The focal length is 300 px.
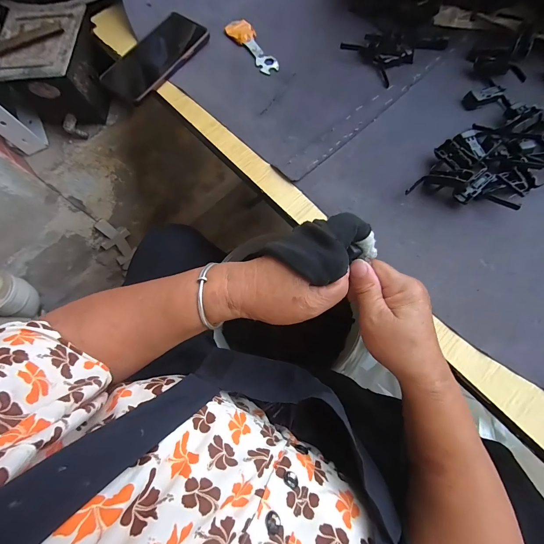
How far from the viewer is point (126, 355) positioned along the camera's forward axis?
0.26 meters

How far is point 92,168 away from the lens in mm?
571

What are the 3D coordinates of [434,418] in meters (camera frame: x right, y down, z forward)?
(0.127, 0.115, 0.232)

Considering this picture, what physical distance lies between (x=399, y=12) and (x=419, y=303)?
469 millimetres

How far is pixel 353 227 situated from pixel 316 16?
0.43 metres

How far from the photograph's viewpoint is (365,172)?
1.206ft

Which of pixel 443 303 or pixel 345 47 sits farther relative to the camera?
pixel 345 47

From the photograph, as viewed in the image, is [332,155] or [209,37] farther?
[209,37]

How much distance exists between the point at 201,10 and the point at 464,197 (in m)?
0.48

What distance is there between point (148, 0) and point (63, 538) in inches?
25.82

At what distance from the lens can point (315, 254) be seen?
0.728ft

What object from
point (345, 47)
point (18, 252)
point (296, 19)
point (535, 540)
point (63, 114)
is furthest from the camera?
point (18, 252)

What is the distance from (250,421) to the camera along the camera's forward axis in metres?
0.26

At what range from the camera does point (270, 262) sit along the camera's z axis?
0.776 feet

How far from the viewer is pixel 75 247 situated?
2.229 feet

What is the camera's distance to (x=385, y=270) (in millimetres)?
252

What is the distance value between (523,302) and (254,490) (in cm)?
31.5

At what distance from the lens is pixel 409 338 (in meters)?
0.23

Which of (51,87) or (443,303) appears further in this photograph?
(51,87)

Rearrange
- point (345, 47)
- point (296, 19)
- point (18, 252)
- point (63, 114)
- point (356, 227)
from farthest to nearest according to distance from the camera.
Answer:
1. point (18, 252)
2. point (63, 114)
3. point (296, 19)
4. point (345, 47)
5. point (356, 227)

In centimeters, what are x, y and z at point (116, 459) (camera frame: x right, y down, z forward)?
(-8.5, 10.2, 16.2)

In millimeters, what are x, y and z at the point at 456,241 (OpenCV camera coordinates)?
(208, -35, 334)

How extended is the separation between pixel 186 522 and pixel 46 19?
671 mm
